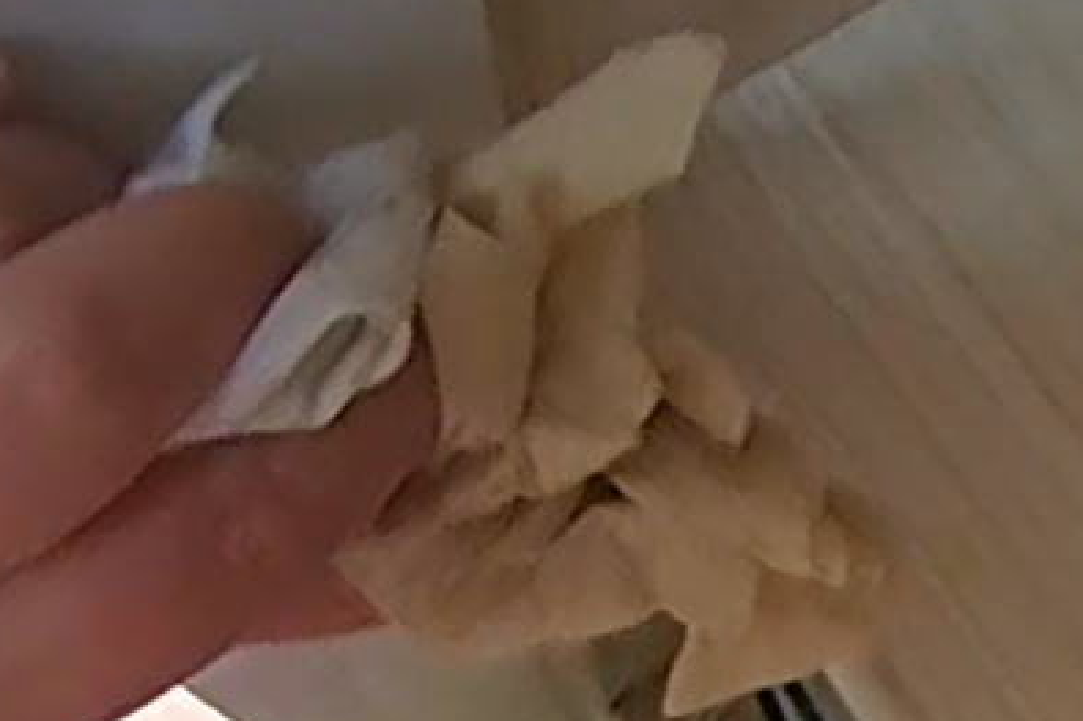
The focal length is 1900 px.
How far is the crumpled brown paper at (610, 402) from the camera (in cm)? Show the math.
Edge pixels: (678, 32), (678, 718)
True size ≈ 7.8 cm
Size in the image = 718 - 32 = 686 px
Depth = focal length * true size / size in the image = 1900 * 7.8 / 686 = 21.6 cm
